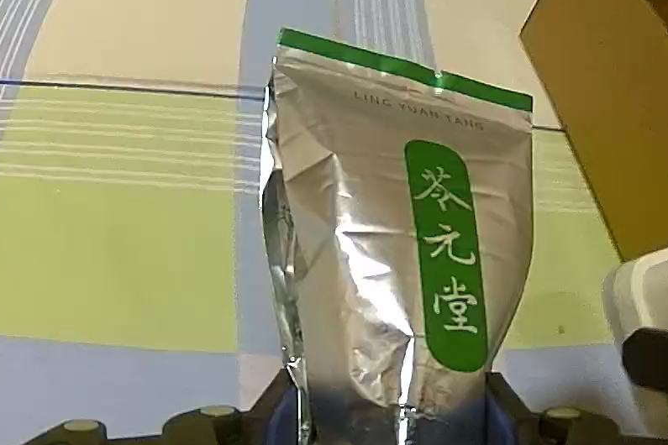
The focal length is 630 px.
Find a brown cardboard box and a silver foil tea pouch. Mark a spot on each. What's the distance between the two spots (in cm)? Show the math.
Brown cardboard box: at (645, 39), depth ≈ 36.7 cm
Silver foil tea pouch: at (393, 168), depth ≈ 15.1 cm
Difference in the image plane ≈ 19.4 cm
Depth difference = 36.7 − 15.1 = 21.6 cm
Total distance = √(difference in the image plane² + depth difference²) = √(19.4² + 21.6²) = 29.0 cm
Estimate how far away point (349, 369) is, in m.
0.131
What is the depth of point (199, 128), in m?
0.366
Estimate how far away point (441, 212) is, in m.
0.150
